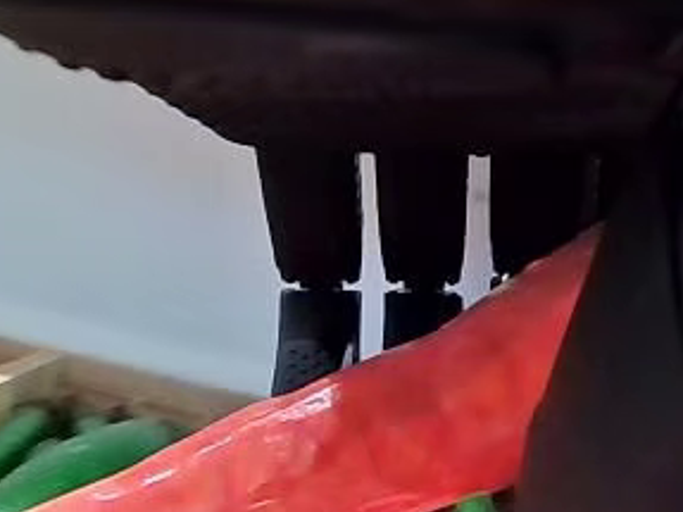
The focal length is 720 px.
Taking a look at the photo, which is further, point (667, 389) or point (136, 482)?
point (136, 482)

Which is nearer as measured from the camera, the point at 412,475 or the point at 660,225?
the point at 660,225

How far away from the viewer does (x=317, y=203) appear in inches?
5.26

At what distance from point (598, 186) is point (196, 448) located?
0.076 metres

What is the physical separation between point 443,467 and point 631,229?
0.154ft

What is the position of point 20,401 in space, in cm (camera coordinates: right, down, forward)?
(-21.5, 10.2, 53.3)

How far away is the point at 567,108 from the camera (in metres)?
0.065

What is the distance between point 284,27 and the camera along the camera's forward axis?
55 mm

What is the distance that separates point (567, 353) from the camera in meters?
0.067

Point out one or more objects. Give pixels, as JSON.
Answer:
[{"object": "carrot", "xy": [270, 479]}]

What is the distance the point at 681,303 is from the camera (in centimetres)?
5.2

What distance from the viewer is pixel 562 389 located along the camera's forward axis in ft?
0.220

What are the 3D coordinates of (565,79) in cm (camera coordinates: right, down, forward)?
(1.8, -1.4, 5.9)

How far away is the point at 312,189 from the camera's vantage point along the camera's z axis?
13.1cm

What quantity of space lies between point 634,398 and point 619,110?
2.6cm

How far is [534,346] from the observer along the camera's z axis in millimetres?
89

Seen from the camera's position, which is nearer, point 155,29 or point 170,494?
point 155,29

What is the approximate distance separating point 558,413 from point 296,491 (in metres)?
0.046
